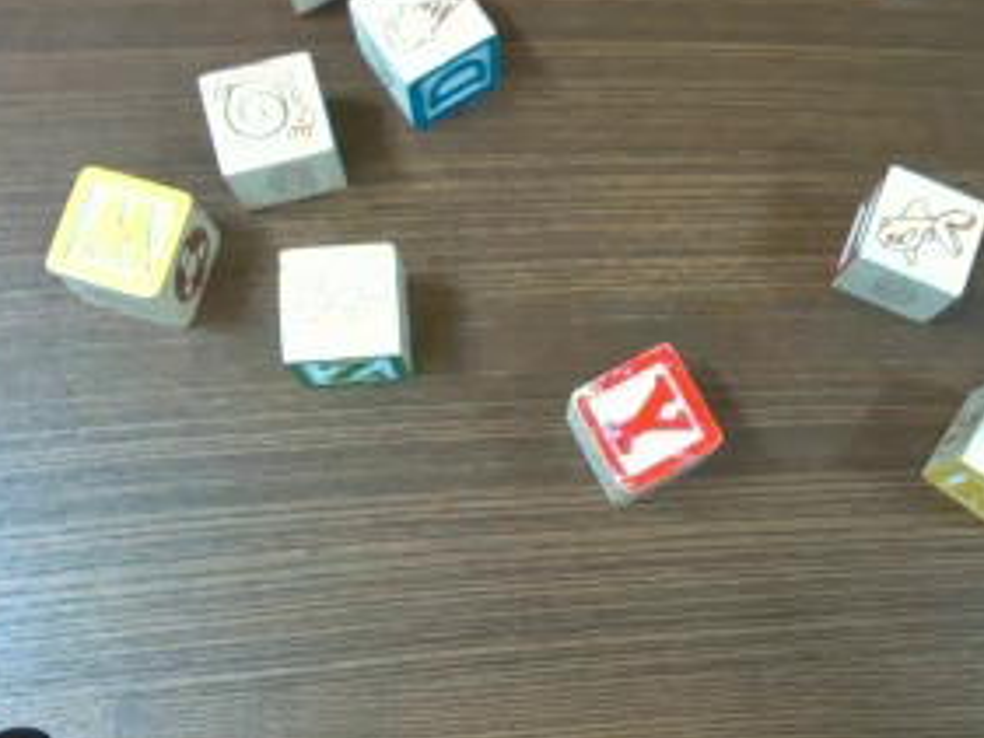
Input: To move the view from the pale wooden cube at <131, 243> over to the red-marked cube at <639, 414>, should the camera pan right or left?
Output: right
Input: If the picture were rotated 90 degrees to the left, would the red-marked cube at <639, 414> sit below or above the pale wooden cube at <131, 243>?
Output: above
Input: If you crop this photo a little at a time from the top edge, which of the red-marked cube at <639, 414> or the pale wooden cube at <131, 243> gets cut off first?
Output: the pale wooden cube
